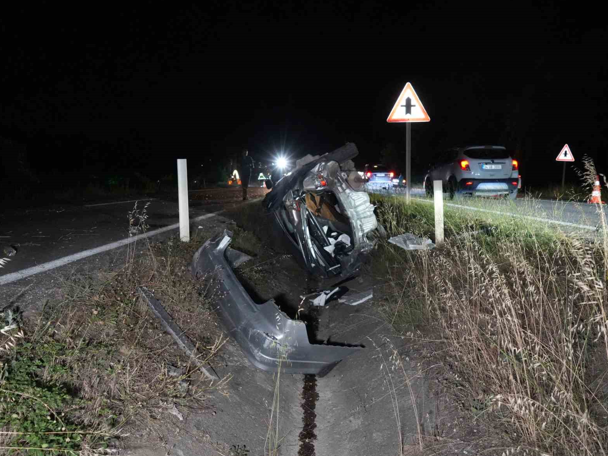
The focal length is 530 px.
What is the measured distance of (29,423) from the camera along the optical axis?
8.62 feet

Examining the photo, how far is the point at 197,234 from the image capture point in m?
6.80

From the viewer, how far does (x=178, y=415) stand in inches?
134

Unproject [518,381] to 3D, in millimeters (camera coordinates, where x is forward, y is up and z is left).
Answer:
(3193, -927, -1298)

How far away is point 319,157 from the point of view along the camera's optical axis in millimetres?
7328

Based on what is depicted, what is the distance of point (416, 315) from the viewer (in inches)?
205

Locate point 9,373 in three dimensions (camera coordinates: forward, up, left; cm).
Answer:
(292, -81, 164)

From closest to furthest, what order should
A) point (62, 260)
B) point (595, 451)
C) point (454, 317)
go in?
point (595, 451), point (454, 317), point (62, 260)

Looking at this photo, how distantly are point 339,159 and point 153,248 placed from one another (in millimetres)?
2854

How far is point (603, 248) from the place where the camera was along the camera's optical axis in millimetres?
4503

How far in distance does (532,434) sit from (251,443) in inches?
73.6

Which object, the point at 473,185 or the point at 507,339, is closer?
the point at 507,339

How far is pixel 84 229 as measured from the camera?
269 inches

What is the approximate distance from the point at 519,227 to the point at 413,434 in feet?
13.2

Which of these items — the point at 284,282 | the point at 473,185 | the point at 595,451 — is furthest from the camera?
the point at 473,185

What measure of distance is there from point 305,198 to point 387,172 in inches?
634

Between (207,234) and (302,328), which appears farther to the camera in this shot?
(207,234)

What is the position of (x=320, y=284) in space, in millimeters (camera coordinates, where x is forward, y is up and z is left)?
(8008, -852, -255)

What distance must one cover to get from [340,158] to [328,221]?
47.1 inches

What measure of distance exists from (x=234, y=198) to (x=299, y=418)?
11425mm

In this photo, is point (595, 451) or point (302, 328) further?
point (302, 328)

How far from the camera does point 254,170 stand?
31344 millimetres

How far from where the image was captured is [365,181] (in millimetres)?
7472
